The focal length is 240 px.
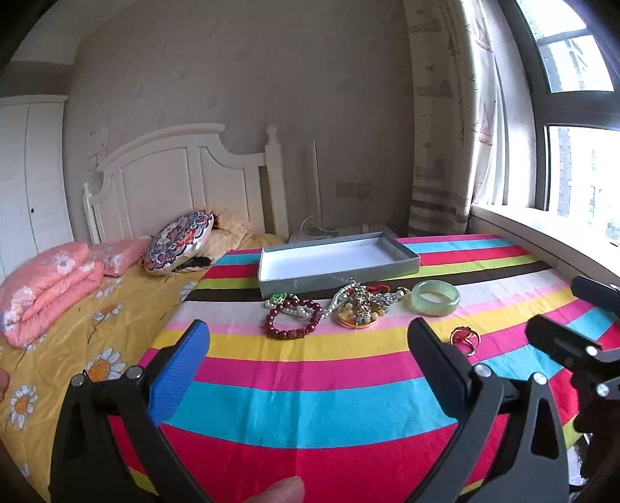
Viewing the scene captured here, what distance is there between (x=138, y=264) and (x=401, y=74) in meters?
1.717

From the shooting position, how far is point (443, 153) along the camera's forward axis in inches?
31.44

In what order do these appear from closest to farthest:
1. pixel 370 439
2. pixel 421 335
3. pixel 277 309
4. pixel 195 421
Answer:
pixel 421 335 < pixel 370 439 < pixel 195 421 < pixel 277 309

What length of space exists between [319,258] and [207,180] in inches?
36.96

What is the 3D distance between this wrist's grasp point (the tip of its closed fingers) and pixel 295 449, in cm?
13.1

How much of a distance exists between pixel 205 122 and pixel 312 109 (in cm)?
57.6

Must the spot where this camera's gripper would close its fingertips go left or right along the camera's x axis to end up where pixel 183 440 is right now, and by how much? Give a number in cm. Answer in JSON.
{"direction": "left", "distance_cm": 11.7}

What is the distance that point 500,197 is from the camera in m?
0.687

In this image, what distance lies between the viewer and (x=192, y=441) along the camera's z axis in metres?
0.151

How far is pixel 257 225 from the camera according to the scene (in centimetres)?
124.0

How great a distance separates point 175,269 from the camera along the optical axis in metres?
0.860

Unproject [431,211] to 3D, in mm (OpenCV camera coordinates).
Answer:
(505, -178, 891)

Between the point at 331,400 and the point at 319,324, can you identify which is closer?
the point at 331,400

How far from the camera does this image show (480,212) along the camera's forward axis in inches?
25.83

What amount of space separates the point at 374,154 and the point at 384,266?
0.911 metres

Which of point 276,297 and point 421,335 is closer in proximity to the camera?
point 421,335

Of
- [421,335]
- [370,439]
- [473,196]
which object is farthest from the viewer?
[473,196]

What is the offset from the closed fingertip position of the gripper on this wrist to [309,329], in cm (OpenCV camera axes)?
(0.1, 6.0, 16.5)

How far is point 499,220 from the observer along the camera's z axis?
1.832ft

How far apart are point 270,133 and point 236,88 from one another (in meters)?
0.345

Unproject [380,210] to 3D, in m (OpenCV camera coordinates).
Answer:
(0.380, -0.236, 1.217)

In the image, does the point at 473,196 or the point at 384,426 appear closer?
the point at 384,426

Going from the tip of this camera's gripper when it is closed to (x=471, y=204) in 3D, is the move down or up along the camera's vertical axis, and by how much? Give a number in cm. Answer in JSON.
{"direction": "up", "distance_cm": 21.4}

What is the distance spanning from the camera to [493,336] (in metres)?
0.230

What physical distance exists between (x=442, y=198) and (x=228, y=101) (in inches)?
45.11

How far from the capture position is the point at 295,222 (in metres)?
1.247

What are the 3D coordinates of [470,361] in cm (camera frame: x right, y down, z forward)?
(18.3, 12.1, 20.7)
